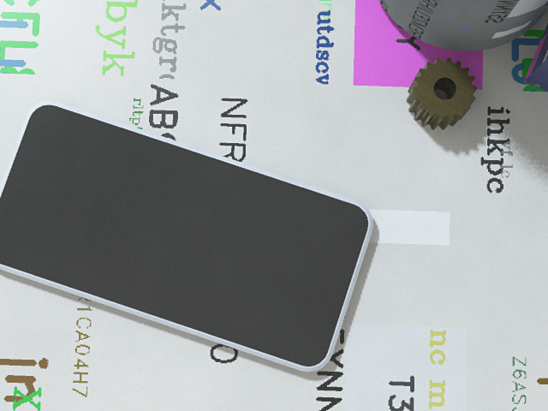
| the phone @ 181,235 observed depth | 15.7 inches. |
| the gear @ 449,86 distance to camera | 15.8 inches. |
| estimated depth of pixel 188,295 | 15.6 inches. |
